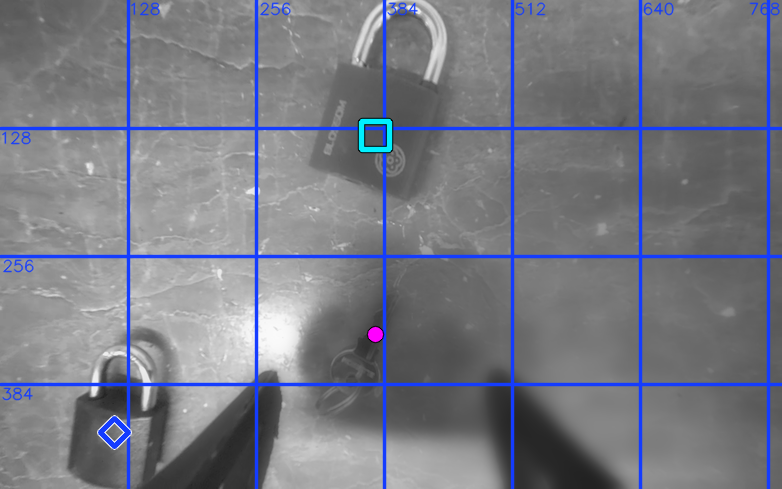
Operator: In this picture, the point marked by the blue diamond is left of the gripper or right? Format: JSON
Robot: {"result": "left"}
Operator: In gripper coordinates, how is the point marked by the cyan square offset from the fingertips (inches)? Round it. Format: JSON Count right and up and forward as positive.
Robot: {"right_in": 0, "up_in": 3, "forward_in": 1}
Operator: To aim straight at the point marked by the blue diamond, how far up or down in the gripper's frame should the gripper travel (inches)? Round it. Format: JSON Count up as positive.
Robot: {"up_in": -1}
